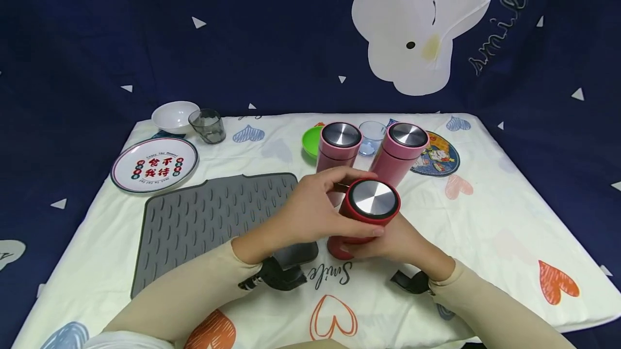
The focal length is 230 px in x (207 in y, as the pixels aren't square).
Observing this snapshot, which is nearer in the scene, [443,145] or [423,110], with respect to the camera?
[443,145]

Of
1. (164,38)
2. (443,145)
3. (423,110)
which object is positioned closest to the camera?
(164,38)

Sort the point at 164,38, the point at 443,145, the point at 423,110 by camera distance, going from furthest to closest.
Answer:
the point at 423,110, the point at 443,145, the point at 164,38

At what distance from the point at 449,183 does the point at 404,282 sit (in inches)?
12.33

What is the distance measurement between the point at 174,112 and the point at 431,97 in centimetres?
71.8

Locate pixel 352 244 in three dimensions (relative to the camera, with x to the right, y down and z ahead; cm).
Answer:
(5.2, 11.3, 33.1)

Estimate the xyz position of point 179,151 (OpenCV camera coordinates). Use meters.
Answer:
(-0.334, -0.062, 0.555)

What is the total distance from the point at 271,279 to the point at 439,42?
0.64 meters

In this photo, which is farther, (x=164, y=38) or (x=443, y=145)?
(x=443, y=145)

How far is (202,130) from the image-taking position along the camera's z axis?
1.783ft

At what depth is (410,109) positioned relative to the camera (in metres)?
0.72

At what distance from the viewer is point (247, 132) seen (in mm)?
617

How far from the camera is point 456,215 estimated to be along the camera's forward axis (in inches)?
19.77

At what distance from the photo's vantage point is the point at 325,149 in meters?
0.34

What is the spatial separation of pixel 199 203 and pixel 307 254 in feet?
0.83

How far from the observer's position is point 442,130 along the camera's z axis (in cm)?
66.9

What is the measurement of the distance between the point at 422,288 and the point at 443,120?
22.11 inches

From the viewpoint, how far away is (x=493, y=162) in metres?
0.60

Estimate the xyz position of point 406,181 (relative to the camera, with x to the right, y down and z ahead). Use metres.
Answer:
(0.214, 0.020, 0.545)

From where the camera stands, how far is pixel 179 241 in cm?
42.9

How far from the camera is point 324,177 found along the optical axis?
0.26 m

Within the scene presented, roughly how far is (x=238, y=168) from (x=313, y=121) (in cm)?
27.7
